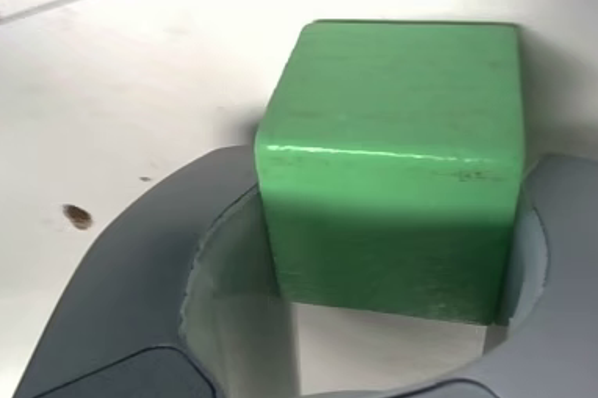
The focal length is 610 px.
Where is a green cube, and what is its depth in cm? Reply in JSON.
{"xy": [390, 143], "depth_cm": 9.1}
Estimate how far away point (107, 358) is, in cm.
7.6
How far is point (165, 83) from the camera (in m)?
0.14
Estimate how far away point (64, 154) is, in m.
0.17
